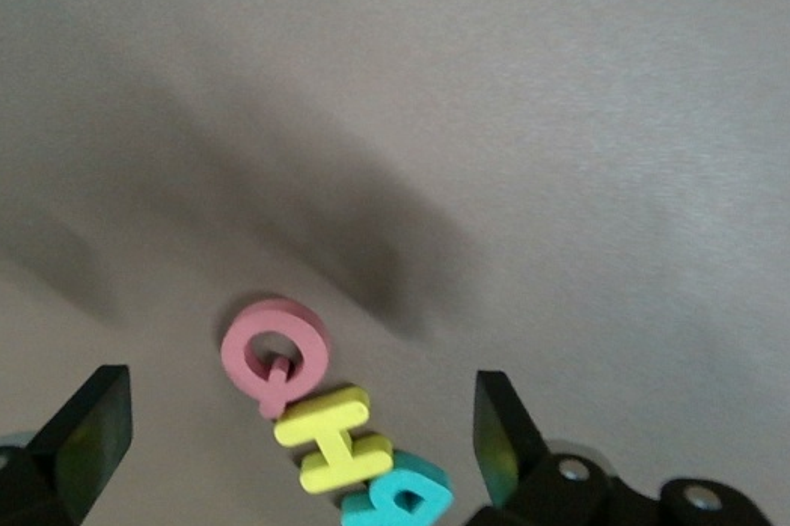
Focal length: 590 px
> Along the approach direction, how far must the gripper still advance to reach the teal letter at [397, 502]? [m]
Roughly 0.023 m ahead of the tips.
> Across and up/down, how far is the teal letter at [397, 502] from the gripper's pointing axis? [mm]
You'd move 29 mm right and 47 mm down.
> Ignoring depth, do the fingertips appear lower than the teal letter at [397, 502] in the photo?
No.
